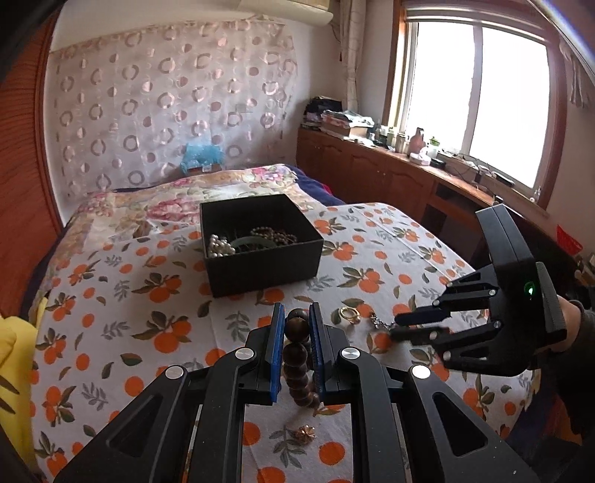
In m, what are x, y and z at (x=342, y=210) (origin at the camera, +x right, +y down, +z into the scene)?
(0.090, -0.085, 0.444)

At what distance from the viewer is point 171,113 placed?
144.6 centimetres

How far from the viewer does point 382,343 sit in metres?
0.212

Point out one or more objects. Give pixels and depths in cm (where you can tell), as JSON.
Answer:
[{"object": "cluttered wooden cabinet", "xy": [372, 163], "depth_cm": 150.0}, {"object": "wood-framed window", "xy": [475, 93]}, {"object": "floral quilt", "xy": [167, 200], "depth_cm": 105.0}, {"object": "orange-print cloth", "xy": [111, 297], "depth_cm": 21.0}]

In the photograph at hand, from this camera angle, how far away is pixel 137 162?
1502 mm

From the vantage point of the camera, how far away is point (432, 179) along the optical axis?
3.720 ft

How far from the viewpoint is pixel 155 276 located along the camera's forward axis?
0.251 meters

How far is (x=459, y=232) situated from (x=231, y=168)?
2.017 m

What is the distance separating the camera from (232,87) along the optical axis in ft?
5.140

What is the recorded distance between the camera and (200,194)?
1.130 meters

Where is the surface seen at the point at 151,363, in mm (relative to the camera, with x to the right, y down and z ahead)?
(-136, 103, 162)

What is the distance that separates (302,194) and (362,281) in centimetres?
101.6

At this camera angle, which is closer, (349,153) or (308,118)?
(349,153)

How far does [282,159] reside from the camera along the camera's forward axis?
222.1 centimetres

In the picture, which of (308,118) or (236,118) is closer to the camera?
(236,118)

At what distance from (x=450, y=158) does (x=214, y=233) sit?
168.4 cm

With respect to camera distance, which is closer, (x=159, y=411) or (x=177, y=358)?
(x=159, y=411)

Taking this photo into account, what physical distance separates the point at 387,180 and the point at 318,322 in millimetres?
1552
